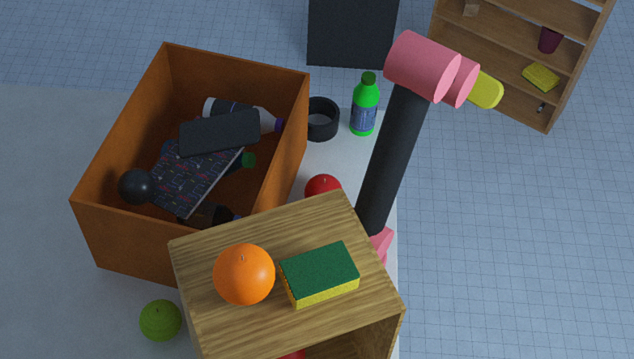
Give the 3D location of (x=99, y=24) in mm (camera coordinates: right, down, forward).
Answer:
(-873, -622, 2737)

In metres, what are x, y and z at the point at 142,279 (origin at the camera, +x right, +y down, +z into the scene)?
(-0.327, 0.186, 1.271)

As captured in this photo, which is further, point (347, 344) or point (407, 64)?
point (347, 344)

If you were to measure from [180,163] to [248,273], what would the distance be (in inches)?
18.26

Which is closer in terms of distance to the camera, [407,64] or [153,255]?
[407,64]

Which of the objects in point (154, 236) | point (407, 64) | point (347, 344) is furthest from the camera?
point (347, 344)

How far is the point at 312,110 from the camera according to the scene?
1530 mm

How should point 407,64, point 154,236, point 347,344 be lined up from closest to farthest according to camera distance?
point 407,64, point 154,236, point 347,344

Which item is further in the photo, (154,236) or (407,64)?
(154,236)

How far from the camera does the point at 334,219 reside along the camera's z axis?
3.239ft

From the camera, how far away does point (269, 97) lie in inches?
54.36

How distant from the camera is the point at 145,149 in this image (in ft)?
4.473

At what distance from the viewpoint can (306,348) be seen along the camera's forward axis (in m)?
1.196

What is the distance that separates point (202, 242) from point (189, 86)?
0.554 meters

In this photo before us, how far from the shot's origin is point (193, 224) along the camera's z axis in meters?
1.310

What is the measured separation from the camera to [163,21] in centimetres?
276.5

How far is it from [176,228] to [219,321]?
247mm

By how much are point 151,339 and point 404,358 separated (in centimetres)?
97.2

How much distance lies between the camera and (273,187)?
1209 mm

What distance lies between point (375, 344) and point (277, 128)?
1.546 ft

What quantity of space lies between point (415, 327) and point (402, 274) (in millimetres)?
179

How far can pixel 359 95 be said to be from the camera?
1.419m

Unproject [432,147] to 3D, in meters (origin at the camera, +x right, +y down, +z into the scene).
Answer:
(0.410, -0.112, 2.421)
